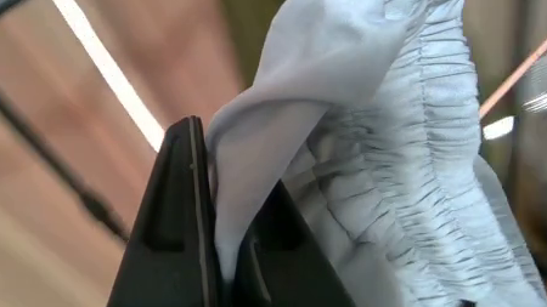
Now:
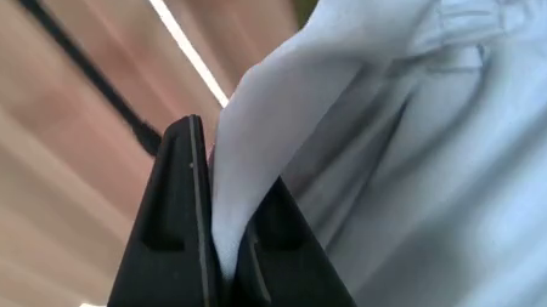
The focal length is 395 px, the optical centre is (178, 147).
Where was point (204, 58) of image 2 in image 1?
[154, 117]
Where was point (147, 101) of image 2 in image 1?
[97, 157]
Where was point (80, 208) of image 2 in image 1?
[26, 263]
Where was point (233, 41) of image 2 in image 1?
[182, 102]
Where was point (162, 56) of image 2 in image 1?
[112, 115]
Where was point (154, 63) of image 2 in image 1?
[105, 122]
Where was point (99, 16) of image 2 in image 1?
[49, 76]
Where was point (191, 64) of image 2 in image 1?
[141, 123]
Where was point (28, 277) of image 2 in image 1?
out of view
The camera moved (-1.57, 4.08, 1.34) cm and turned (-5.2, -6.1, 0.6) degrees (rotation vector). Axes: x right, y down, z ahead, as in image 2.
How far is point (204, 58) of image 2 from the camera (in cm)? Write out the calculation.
In image 1: (154, 117)
Lens distortion: small
With the camera's turn undone = (154, 117) rotated by (5.2, 6.1, -0.6) degrees = (196, 81)
Parallax in y = 81 - 58 = 23 px
Pixels from centre = 81 - 147 = -66 px
Depth = (focal length * move down - pixels from centre * move ahead) / parallax = (395 * 4.08 - (-66) * 1.34) / 23 = (1611.6 - (-88.44)) / 23 = 1700.04 / 23 = 73.9 cm
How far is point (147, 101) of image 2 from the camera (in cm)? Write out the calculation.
In image 1: (97, 157)
Lens distortion: small
With the camera's turn undone = (97, 157) rotated by (5.2, 6.1, -0.6) degrees = (140, 122)
Parallax in y = 122 - 101 = 21 px
Pixels from centre = 122 - 147 = -25 px
Depth = (focal length * move down - pixels from centre * move ahead) / parallax = (395 * 4.08 - (-25) * 1.34) / 21 = (1611.6 - (-33.5)) / 21 = 1645.1 / 21 = 78.3 cm
